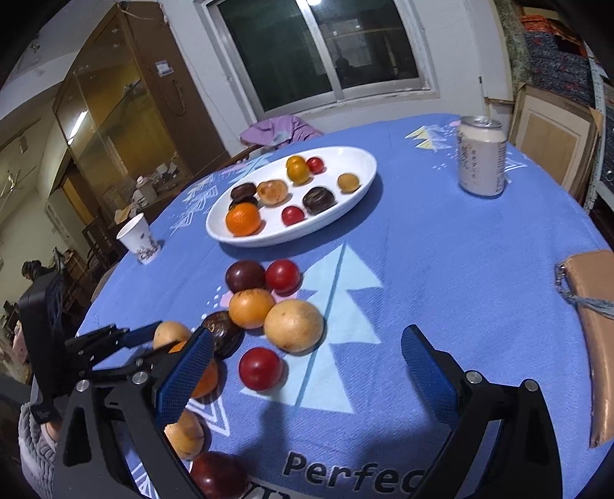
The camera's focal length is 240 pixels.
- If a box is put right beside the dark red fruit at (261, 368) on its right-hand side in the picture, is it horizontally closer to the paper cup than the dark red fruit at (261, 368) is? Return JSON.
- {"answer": "no"}
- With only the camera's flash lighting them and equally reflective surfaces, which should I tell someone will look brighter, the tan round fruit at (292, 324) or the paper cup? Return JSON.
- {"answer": "the tan round fruit"}
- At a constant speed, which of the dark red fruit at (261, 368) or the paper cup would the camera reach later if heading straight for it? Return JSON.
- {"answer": "the paper cup"}
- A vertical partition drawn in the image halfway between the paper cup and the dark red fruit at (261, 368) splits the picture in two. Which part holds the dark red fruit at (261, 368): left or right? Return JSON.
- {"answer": "right"}
